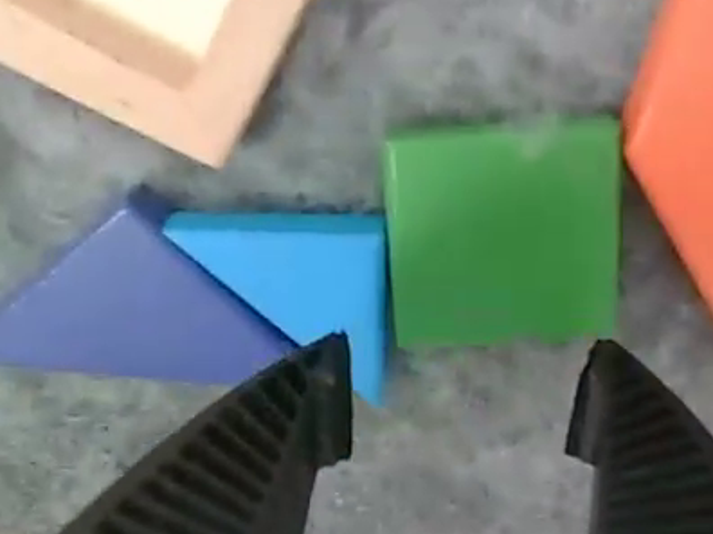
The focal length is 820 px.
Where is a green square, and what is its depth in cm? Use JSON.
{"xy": [501, 213], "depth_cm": 12.3}
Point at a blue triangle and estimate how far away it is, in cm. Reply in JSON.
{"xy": [306, 268], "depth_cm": 13.2}
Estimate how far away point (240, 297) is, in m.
0.138
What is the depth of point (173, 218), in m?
0.133
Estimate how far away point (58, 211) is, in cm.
13.7
